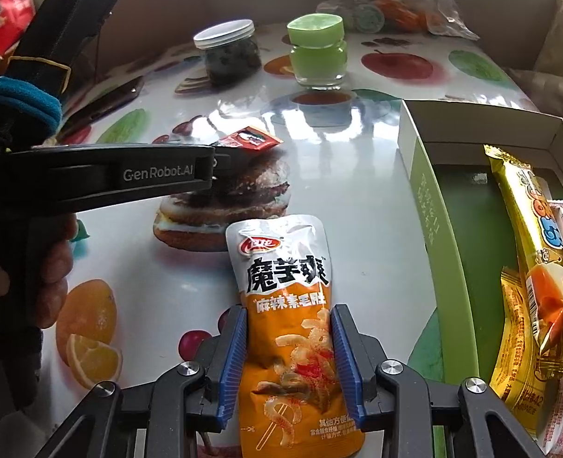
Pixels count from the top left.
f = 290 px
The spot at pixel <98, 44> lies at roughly forty-five centimetres from the camera.
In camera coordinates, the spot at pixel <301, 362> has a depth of ten centimetres.
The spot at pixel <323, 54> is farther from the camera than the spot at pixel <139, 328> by eight centimetres.
